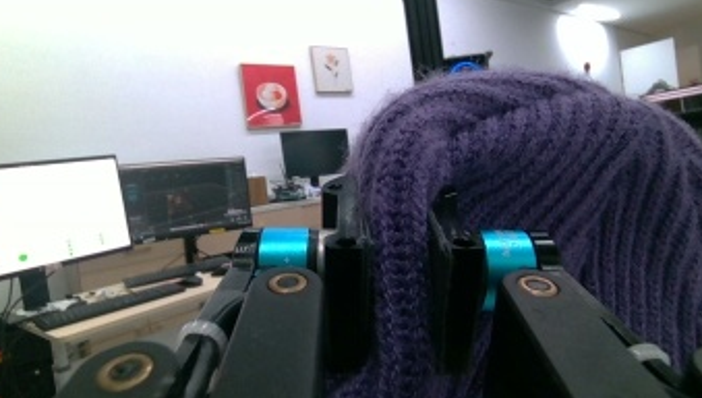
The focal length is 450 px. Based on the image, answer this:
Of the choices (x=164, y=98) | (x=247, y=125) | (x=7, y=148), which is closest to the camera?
(x=7, y=148)

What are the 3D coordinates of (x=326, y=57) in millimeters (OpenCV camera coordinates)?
(-218, -1227, 3869)

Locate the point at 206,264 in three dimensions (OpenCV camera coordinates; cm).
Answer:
(-61.3, 27.5, 188.8)

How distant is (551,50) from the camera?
5720mm

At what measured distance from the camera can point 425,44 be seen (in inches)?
57.66

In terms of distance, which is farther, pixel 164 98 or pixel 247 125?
pixel 247 125

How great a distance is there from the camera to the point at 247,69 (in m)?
3.432

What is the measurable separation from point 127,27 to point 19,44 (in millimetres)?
625

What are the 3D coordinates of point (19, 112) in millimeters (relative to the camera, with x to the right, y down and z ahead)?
(-1934, -502, 2557)

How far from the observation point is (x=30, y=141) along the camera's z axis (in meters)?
2.583

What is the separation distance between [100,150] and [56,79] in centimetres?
48.0

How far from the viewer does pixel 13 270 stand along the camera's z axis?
1407 millimetres

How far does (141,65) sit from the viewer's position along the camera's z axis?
2973 mm

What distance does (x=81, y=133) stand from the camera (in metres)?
2.743

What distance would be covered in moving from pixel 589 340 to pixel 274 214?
2.833 meters

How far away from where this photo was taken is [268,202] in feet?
9.509

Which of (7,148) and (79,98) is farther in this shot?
(79,98)

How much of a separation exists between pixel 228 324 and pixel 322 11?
414.8cm

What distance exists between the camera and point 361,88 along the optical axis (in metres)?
4.085

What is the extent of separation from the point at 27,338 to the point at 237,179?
140.9cm

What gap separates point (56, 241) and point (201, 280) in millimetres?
500

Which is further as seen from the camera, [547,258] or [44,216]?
[44,216]

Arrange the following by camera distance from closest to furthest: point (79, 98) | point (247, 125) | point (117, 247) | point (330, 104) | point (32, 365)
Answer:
point (117, 247) → point (32, 365) → point (79, 98) → point (247, 125) → point (330, 104)
